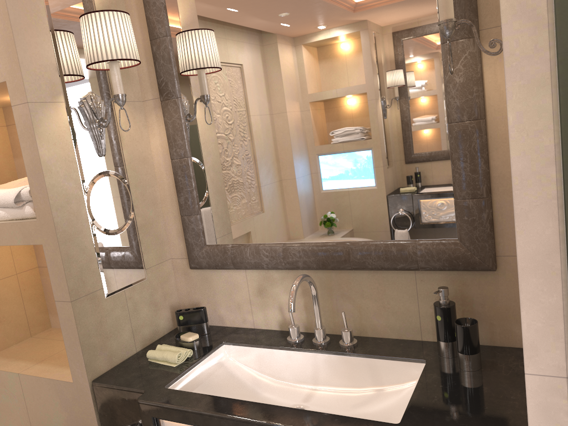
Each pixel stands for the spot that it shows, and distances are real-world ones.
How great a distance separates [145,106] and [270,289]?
0.86 metres

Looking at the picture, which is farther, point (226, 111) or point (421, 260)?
point (226, 111)

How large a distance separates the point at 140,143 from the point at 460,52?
119cm

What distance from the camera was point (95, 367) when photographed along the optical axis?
167 centimetres

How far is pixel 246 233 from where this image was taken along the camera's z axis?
1.81m

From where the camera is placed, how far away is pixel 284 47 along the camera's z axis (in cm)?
159

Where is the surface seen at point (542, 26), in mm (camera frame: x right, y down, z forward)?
(341, -245, 648)

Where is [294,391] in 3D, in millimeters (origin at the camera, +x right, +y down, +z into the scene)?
(34, 594, 1632)

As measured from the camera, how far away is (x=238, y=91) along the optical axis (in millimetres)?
1702

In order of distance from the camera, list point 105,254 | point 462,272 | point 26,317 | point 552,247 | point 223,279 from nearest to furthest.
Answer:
point 552,247 → point 462,272 → point 105,254 → point 223,279 → point 26,317

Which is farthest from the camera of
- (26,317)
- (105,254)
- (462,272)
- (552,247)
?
(26,317)

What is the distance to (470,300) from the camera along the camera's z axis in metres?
1.50

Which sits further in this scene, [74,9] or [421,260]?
[74,9]

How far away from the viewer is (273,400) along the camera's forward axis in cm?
159

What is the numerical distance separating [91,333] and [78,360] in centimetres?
9

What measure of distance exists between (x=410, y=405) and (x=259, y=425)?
0.39 metres

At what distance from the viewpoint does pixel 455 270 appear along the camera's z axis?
1480 millimetres

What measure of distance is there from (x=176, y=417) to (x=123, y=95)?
1.02 meters

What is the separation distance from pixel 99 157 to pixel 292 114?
693 millimetres

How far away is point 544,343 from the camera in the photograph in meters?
0.73

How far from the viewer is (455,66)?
1.35 metres

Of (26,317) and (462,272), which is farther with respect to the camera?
(26,317)

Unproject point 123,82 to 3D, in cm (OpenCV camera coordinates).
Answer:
(-60, -49, 184)
